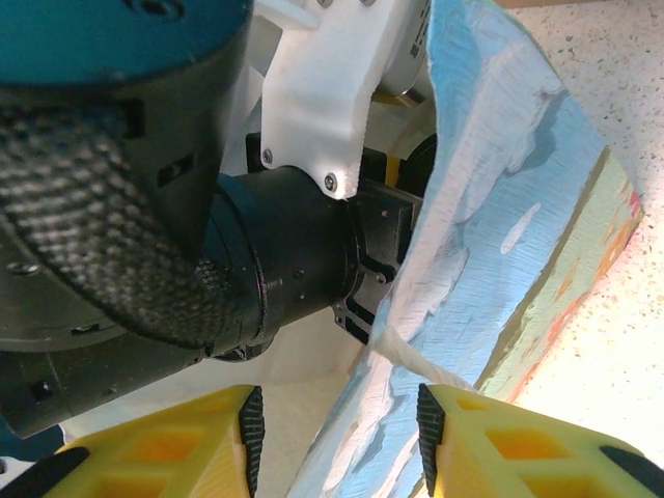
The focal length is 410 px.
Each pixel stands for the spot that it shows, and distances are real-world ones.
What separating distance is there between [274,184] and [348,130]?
0.031 meters

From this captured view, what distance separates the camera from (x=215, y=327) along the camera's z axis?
108 millimetres

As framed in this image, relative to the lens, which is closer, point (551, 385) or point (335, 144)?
point (335, 144)

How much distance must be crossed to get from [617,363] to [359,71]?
10.40 inches

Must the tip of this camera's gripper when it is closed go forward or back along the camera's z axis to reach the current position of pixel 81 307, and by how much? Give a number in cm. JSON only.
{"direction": "back", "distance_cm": 2.8}

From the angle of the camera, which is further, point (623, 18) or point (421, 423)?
point (623, 18)

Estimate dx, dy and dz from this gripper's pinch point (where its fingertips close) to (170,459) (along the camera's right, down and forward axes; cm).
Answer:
(-3.1, 0.3, -2.0)

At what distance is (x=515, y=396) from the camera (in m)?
0.282

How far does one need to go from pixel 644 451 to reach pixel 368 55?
0.294 metres

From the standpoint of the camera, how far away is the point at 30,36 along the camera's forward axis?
0.041m

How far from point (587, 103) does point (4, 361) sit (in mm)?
341

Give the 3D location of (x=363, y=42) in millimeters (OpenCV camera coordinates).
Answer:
(9, -62, 119)

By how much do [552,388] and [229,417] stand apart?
28.8cm

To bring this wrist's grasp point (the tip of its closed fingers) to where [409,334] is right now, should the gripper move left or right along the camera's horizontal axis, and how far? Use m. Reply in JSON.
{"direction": "right", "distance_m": 0.021}

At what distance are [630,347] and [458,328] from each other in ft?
0.661

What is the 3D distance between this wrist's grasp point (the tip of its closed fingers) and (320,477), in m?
0.040

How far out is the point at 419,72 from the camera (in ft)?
0.446

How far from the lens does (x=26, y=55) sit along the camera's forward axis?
39mm

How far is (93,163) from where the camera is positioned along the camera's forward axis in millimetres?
44

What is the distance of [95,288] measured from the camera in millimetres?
60

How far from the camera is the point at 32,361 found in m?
0.088

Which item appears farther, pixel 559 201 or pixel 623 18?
pixel 623 18

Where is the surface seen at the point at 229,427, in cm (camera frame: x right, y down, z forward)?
(-1.8, 3.0, 7.0)

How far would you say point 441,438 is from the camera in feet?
0.244

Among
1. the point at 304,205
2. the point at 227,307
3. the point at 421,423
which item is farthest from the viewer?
the point at 304,205

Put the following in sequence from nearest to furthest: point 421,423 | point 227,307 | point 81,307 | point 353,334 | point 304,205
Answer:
1. point 81,307
2. point 421,423
3. point 227,307
4. point 304,205
5. point 353,334

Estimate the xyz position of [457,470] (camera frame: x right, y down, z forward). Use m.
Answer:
(0.020, 0.035, 0.066)
